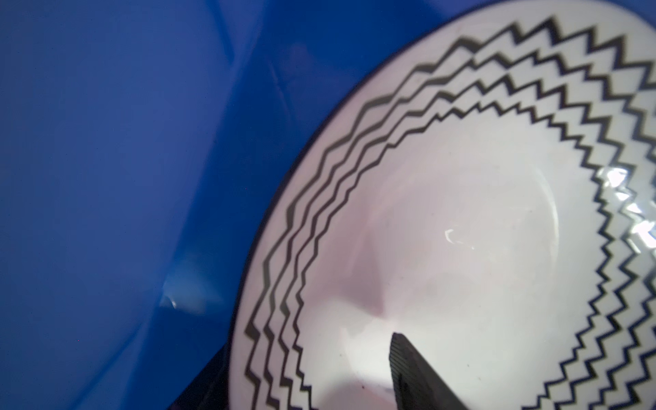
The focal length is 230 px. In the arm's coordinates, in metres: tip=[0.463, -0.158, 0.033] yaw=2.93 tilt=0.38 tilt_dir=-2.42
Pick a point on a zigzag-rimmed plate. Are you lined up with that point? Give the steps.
Zigzag-rimmed plate: pixel (459, 225)
Where the gripper would land: (316, 347)
Gap right in the picture ≈ 0.067 m
Gap up in the picture ≈ 0.044 m
Picture right, in the arm's axes = (cos(yaw), sin(yaw)) = (cos(2.93), sin(2.93)) = (-0.978, 0.210)
Picture up, in the arm's axes = (-sin(yaw), cos(yaw)) = (-0.210, -0.978)
Move = gap right · picture right + gap up · picture up = 0.067 · (-0.978, 0.210) + 0.044 · (-0.210, -0.978) = (-0.075, -0.029) m
Target = tip + move = (0.463, -0.158) + (-0.075, -0.029) = (0.388, -0.187) m
Distance to move = √((-0.075)² + (-0.029)²) = 0.080 m
Lined up (within 0.02 m)? 0.080 ≥ 0.02, so no
